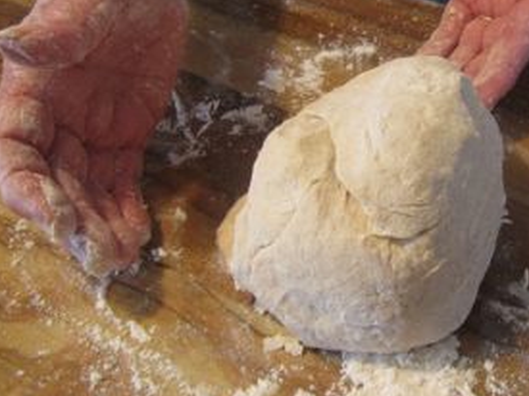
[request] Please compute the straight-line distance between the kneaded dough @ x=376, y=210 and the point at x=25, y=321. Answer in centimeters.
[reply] 21.1 cm.
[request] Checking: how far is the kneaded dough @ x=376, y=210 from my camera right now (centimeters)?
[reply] 63.3 cm.
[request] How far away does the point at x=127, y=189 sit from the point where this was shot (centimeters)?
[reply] 71.4 cm.
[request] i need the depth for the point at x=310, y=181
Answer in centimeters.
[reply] 64.1 cm.
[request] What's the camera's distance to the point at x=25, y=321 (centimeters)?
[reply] 66.9 cm.
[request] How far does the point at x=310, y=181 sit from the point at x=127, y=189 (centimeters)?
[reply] 13.7 cm.
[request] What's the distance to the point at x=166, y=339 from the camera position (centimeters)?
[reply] 66.8 cm.
